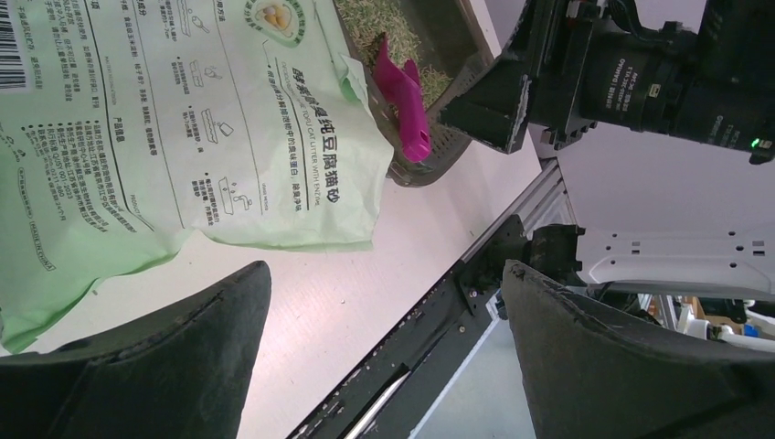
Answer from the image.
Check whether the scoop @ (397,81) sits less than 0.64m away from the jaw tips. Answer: Yes.
